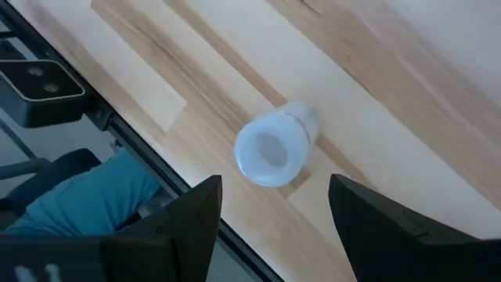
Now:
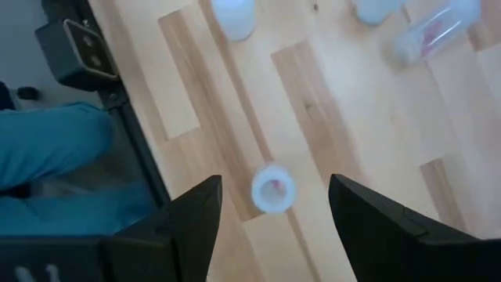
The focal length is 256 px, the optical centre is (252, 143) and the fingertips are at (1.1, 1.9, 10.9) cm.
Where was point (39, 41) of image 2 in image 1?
out of view
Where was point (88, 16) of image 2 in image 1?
[46, 46]
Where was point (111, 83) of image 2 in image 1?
[87, 101]
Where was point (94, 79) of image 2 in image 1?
[57, 107]
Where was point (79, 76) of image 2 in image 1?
[36, 112]
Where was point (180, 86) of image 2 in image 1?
[145, 67]
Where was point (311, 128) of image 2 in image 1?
[325, 27]
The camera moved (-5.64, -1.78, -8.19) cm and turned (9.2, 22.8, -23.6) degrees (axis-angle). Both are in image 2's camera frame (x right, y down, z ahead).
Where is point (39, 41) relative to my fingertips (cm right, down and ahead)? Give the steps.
Match in image 1: out of view, so can't triangulate
Depth by eye ≈ 18.8 cm
Right of the camera ≈ -15.9 cm
Down from the camera ≈ -7.7 cm
From the fingertips = (right, down, depth) - fingertips = (-15.9, -7.7, 18.8) - (1.1, 1.9, 10.9) = (-17.0, -9.6, 7.9) cm
Between the fingers? no
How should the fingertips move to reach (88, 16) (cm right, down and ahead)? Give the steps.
Match in image 1: (46, 46)
Lens distortion: small
Without the rotation = (46, 46) rotated by (-9.2, -22.8, 23.6) degrees = (-84, -73)
Disparity in x = -84 - 88 = -172 px
Pixels from centre = -84 - 252 = -336 px
Depth = (focal length × move right - pixels from centre × move ahead) / disparity = (256 × (-5.64) - (-336) × (-8.19)) / (-172) = (-1443.84 - 2751.84) / (-172) = -4195.68 / (-172) = 24.4 cm
Right of the camera ≈ -15.8 cm
Down from the camera ≈ -12.3 cm
From the fingertips = (right, down, depth) - fingertips = (-15.8, -12.3, 24.4) - (1.1, 1.9, 10.9) = (-16.9, -14.2, 13.5) cm
Between the fingers? no
